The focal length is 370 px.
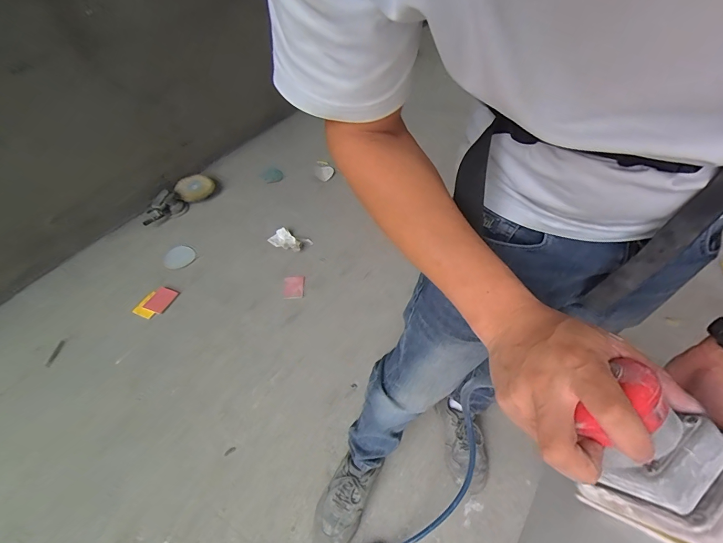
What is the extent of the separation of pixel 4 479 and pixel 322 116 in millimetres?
1149

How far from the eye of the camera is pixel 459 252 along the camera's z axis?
33.0 cm

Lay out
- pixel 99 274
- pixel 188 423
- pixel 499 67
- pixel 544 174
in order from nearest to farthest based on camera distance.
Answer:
pixel 499 67, pixel 544 174, pixel 188 423, pixel 99 274

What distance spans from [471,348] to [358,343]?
0.695m

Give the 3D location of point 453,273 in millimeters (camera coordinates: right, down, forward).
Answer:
(83, 2, 329)

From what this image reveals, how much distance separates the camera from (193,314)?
1.251 m

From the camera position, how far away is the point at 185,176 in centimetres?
173.6

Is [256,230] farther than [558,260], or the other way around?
[256,230]

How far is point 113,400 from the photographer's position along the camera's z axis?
1.023 metres

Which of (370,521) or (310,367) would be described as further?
(310,367)

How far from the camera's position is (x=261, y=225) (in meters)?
1.548

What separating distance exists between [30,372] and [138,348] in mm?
285

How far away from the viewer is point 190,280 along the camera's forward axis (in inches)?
52.11

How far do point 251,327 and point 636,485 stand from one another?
1130 millimetres

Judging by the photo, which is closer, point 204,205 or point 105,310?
point 105,310

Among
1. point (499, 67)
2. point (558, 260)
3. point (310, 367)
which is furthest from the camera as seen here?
point (310, 367)

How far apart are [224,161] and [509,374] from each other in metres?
1.875

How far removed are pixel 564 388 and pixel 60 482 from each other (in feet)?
3.833

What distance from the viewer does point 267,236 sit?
1.511m

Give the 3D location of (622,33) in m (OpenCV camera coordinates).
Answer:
(0.134, -0.122, 0.188)

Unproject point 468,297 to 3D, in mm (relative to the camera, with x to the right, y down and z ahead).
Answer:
(96, 23, 325)

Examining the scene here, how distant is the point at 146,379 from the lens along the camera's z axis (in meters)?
1.077

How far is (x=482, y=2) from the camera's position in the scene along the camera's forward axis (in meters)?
0.196
